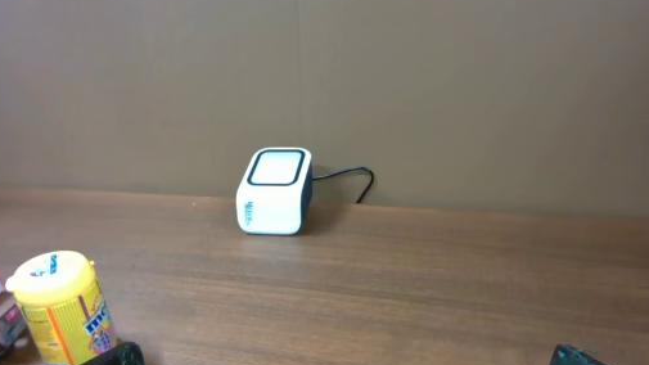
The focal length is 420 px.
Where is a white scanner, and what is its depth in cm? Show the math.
Position in the image: (275, 186)
Endpoints: (237, 191), (311, 191)
Span in the image = 311 - 237 = 74 px
Real span: about 10.0 cm
Distance = focal length * real span / span in the image = 420 * 10.0 / 74 = 56.8 cm
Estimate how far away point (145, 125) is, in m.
0.696
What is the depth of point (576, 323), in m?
0.390
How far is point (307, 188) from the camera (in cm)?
58.1
